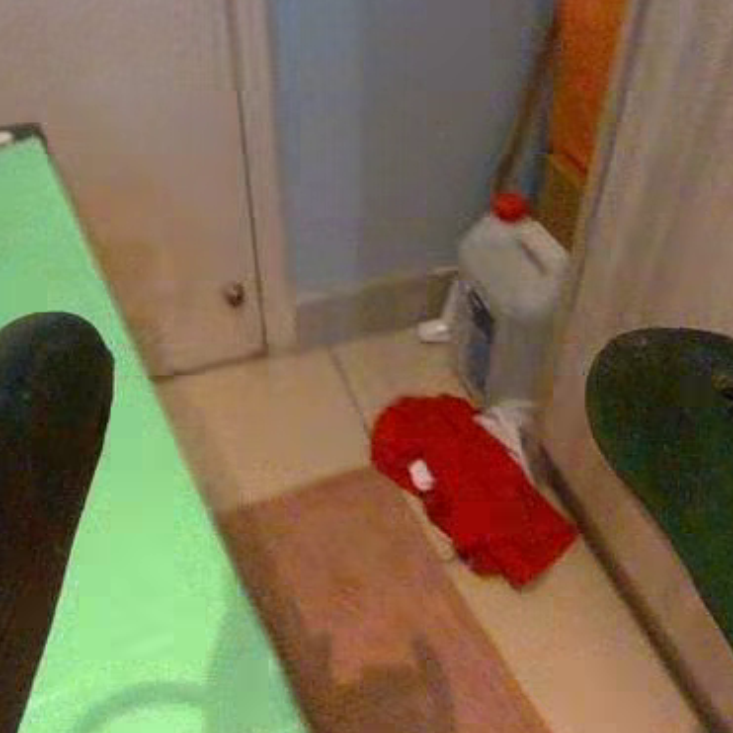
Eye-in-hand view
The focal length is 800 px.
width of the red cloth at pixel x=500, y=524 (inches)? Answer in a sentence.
The physical width of the red cloth at pixel x=500, y=524 comes out to 4.7 in.

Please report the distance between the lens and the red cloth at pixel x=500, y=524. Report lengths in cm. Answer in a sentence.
The red cloth at pixel x=500, y=524 appears at a camera distance of 89.7 cm.

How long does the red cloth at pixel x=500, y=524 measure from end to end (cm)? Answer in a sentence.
The maximum extent of the red cloth at pixel x=500, y=524 is roughly 26.3 cm.

